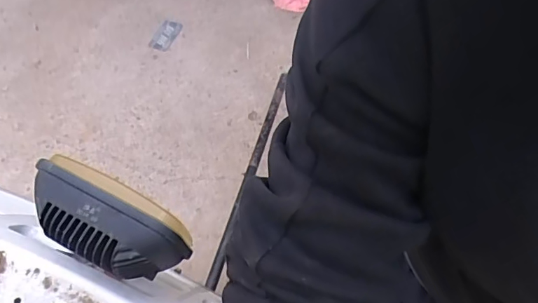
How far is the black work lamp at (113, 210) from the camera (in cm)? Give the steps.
Opposite edges: (35, 166), (190, 256)
Real size ≈ 17.1 cm
Apparent size = √((190 - 35)² + (256 - 166)²) = 179 px
Focal length ≈ 460 px
Depth = focal length × real size / apparent size = 460 × 17.1 / 179 = 43.9 cm
